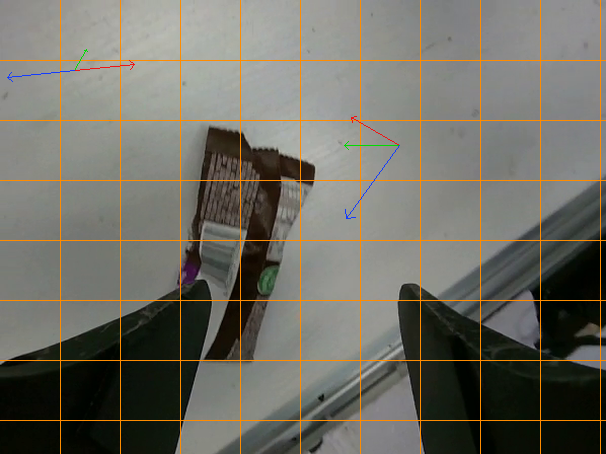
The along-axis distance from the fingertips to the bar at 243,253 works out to 0.04m.
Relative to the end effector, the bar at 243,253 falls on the left.
